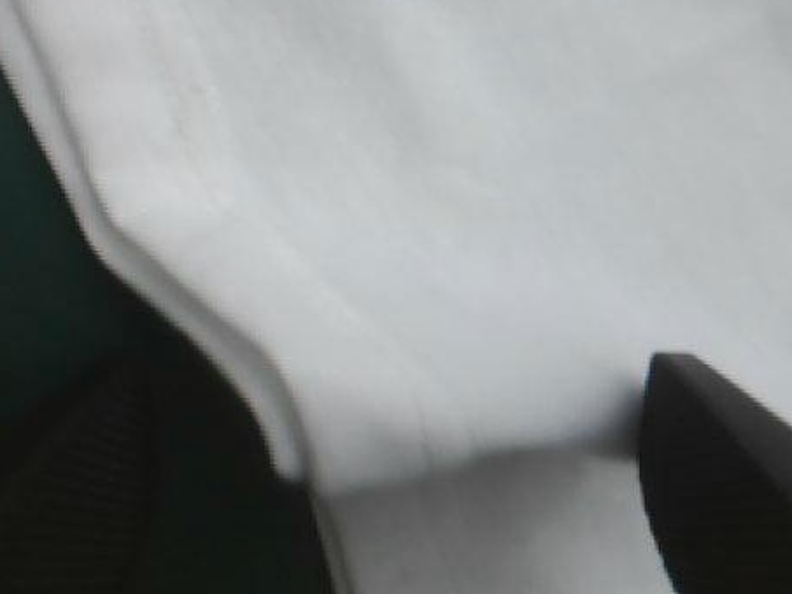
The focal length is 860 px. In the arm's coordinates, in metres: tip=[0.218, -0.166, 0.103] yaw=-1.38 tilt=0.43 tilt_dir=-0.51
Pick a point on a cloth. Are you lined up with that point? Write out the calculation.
Cloth: pixel (463, 111)
Where the gripper would land: (407, 413)
Gap right in the picture: about 0.012 m
Gap up in the picture: about 0.041 m
Picture right, in the arm's axes = (cos(yaw), sin(yaw)) = (cos(-1.38), sin(-1.38)) = (0.190, -0.982)
Picture up, in the arm's axes = (-sin(yaw), cos(yaw)) = (0.982, 0.190)
Move = gap right * picture right + gap up * picture up = 0.012 * (0.190, -0.982) + 0.041 * (0.982, 0.190) = (0.043, -0.004) m
New position = tip + move = (0.218, -0.166) + (0.043, -0.004) = (0.261, -0.170) m
Length of the move = sqrt(0.043^2 + (-0.004)^2) = 0.043 m
Lined up (within 0.02 m)? 0.043 >= 0.02, so no
